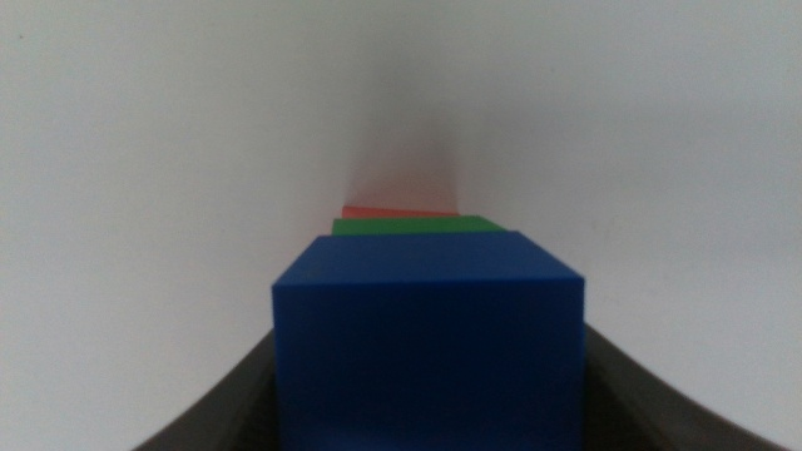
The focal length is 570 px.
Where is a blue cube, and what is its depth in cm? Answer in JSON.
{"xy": [430, 338], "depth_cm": 9.7}
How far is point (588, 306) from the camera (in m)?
0.252
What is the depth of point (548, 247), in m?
0.248
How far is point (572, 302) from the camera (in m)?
0.099
